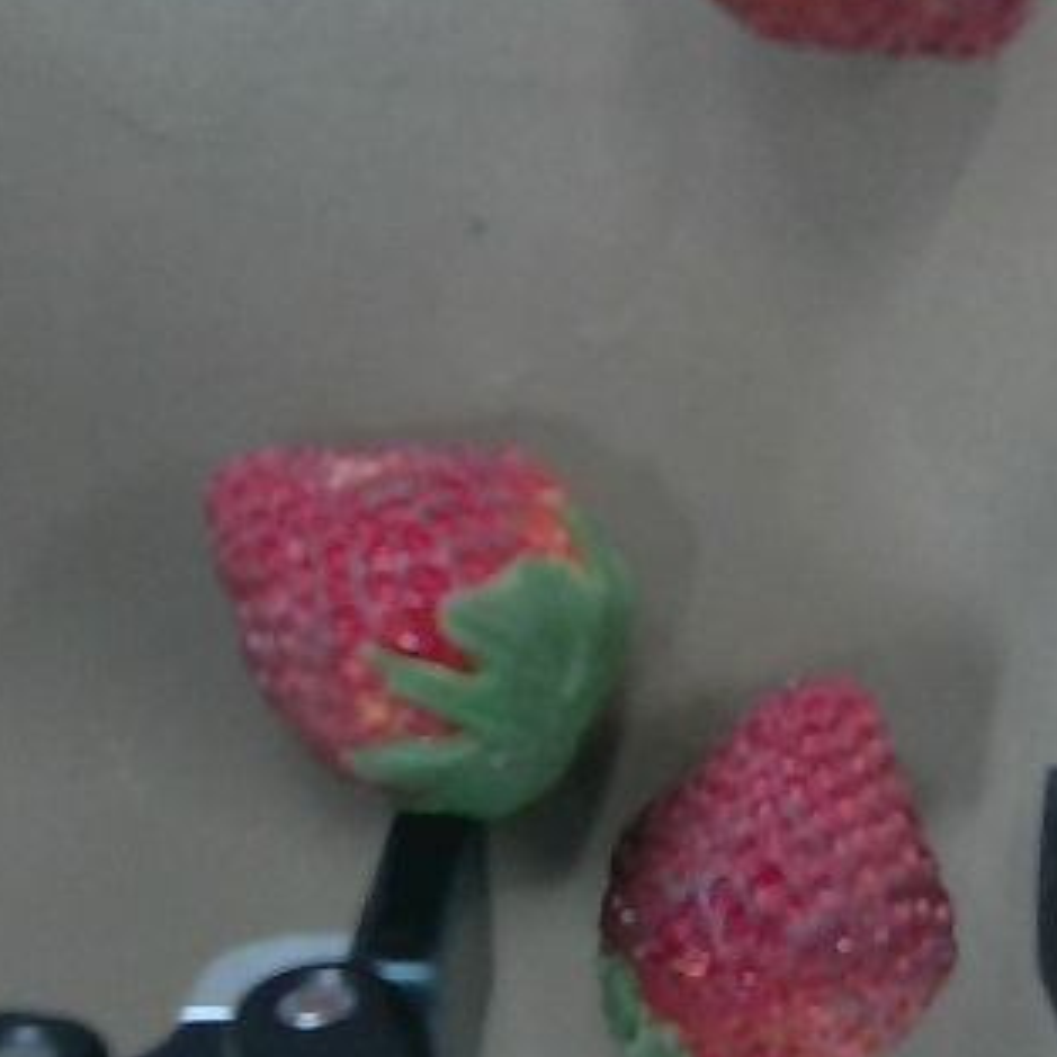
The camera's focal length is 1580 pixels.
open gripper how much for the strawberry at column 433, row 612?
3.2 cm
